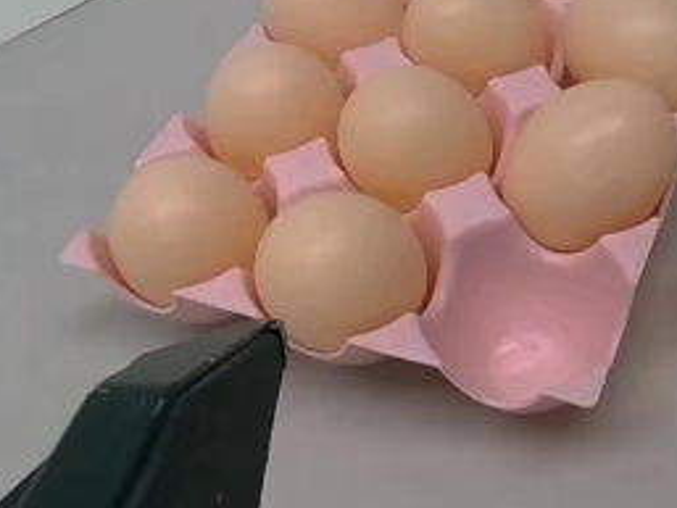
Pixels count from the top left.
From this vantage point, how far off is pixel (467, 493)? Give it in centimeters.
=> 22.2 cm
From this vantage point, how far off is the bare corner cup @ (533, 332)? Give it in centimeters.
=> 24.3 cm
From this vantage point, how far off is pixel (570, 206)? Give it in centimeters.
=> 24.3 cm
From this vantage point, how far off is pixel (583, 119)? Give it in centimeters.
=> 24.5 cm
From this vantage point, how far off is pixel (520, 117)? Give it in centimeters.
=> 27.0 cm
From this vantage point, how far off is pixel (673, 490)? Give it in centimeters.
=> 21.5 cm
